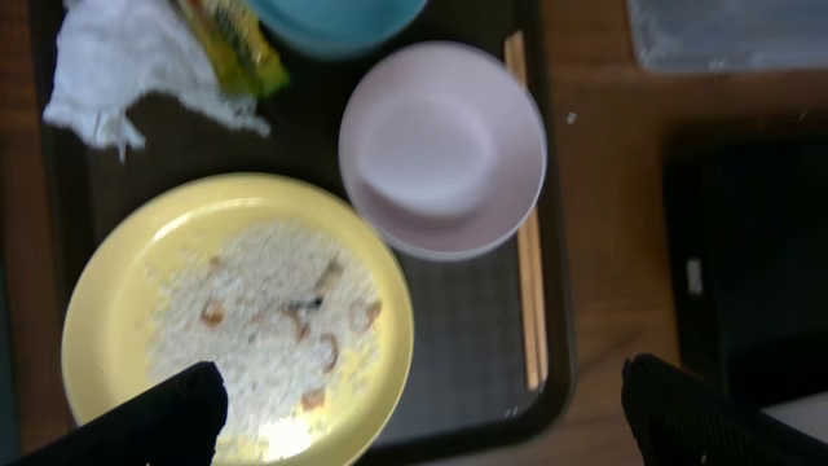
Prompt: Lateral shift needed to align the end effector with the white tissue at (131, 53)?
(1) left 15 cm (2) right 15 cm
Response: 1

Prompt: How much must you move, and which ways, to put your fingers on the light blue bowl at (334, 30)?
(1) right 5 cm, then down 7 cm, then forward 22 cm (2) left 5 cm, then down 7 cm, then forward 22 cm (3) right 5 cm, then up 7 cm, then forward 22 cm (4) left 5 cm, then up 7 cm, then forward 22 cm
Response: 4

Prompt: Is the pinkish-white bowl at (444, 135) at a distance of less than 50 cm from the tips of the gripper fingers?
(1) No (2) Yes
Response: 2

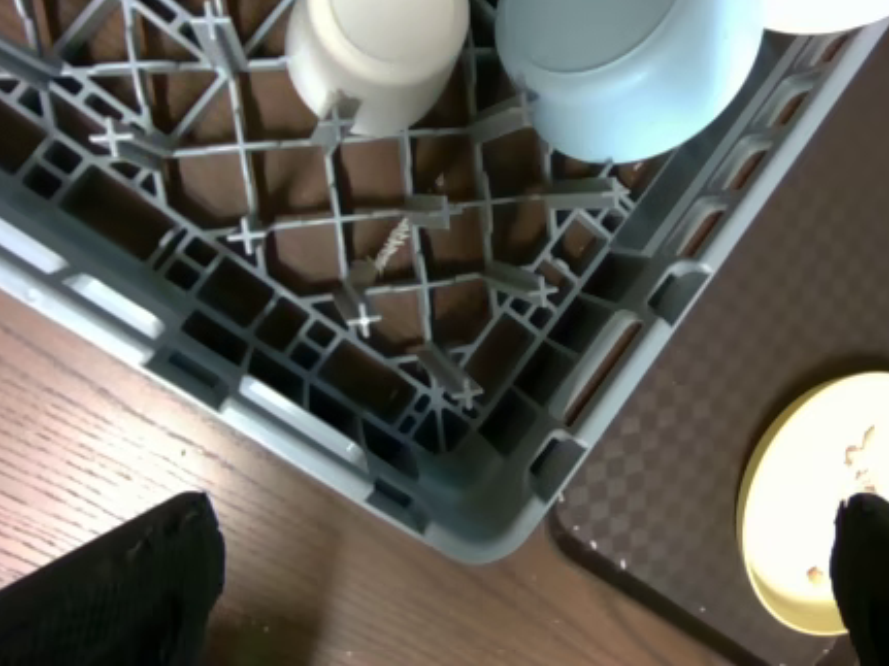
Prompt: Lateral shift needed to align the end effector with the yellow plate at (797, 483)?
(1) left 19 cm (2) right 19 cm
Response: 2

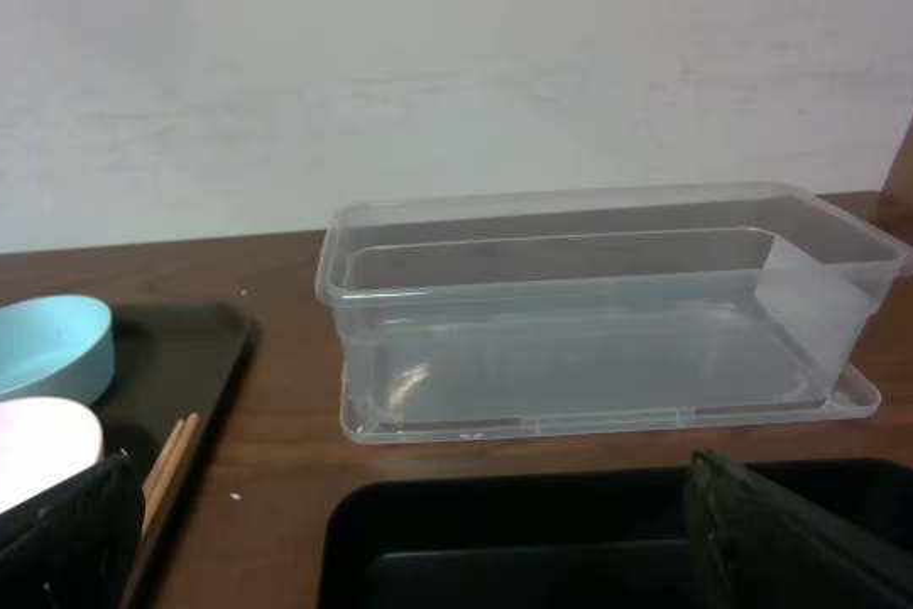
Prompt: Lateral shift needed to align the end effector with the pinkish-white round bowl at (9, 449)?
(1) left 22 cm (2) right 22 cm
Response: 1

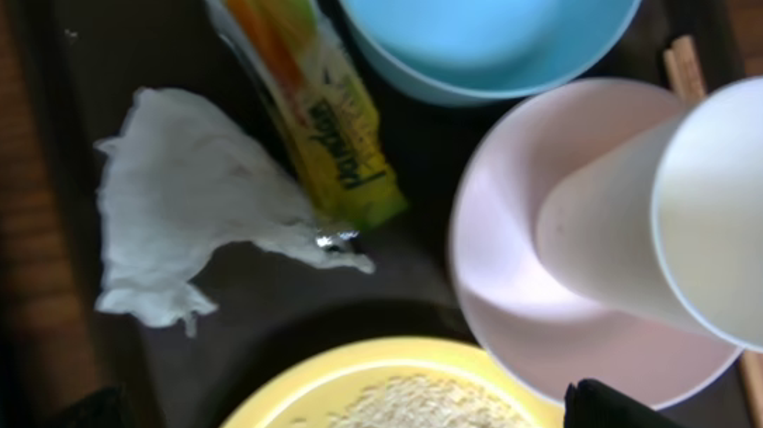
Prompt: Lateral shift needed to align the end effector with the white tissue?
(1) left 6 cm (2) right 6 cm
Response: 1

